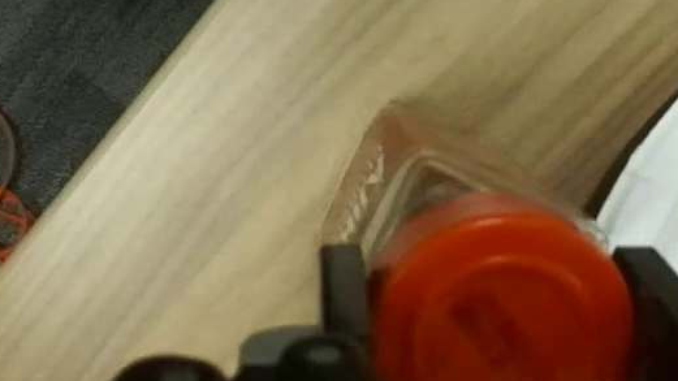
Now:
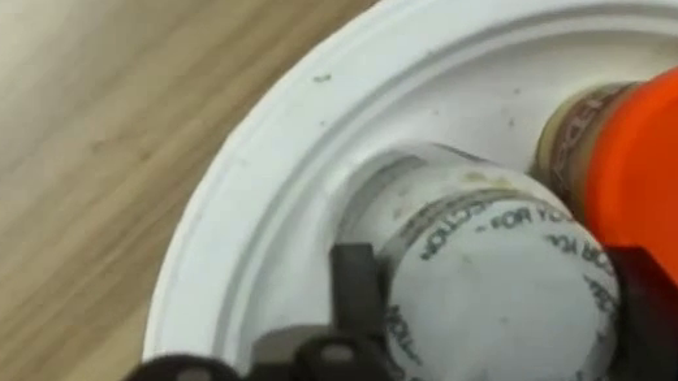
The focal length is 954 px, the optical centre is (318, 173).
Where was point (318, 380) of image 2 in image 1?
on the gripper
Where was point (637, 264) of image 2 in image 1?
on the gripper
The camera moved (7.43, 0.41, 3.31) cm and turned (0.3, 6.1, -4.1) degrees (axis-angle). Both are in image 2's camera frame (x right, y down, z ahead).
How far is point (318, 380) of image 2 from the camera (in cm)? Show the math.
Match in image 1: it moves with the camera, so can't triangulate
Depth ≈ 11.9 cm
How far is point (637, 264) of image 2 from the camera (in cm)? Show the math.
Match in image 1: it moves with the camera, so can't triangulate
Depth ≈ 15.6 cm
